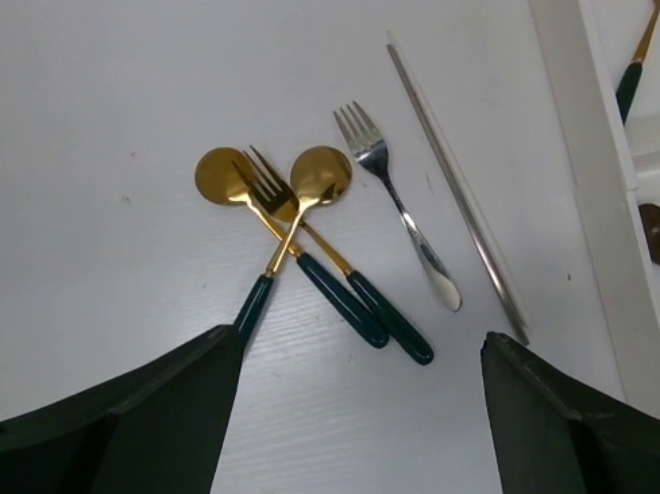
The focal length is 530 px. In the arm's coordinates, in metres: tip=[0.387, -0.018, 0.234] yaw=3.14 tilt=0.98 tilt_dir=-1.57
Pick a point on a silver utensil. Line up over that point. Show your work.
Silver utensil: at (501, 284)
Spot straight below the gripper: (375, 337)
Error right in the image ≈ 0.087 m
Error up in the image ≈ 0.036 m
Image right, in the arm's axes = (cos(yaw), sin(yaw)) = (cos(3.14), sin(3.14)) = (-1.000, 0.002)
Image up, in the arm's axes = (-sin(yaw), cos(yaw)) = (-0.002, -1.000)
Move = error right · image right + error up · image up = 0.087 · (-1.000, 0.002) + 0.036 · (-0.002, -1.000) = (-0.087, -0.036) m
New position = tip + move = (0.387, -0.018) + (-0.087, -0.036) = (0.300, -0.054) m
Distance to move = √((-0.087)² + (-0.036)²) = 0.094 m
Lined up already (within 0.02 m)? 0.094 ≥ 0.02, so no
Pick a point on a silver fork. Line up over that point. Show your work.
Silver fork: at (366, 142)
Spot straight below the gripper: (375, 337)
Error right in the image ≈ -0.006 m
Error up in the image ≈ 0.135 m
Image right, in the arm's axes = (cos(yaw), sin(yaw)) = (cos(3.14), sin(3.14)) = (-1.000, 0.002)
Image up, in the arm's axes = (-sin(yaw), cos(yaw)) = (-0.002, -1.000)
Move = error right · image right + error up · image up = -0.006 · (-1.000, 0.002) + 0.135 · (-0.002, -1.000) = (0.006, -0.135) m
New position = tip + move = (0.387, -0.018) + (0.006, -0.135) = (0.393, -0.153) m
Distance to move = √(0.006² + (-0.135)²) = 0.135 m
Lined up already (within 0.02 m)? 0.135 ≥ 0.02, so no
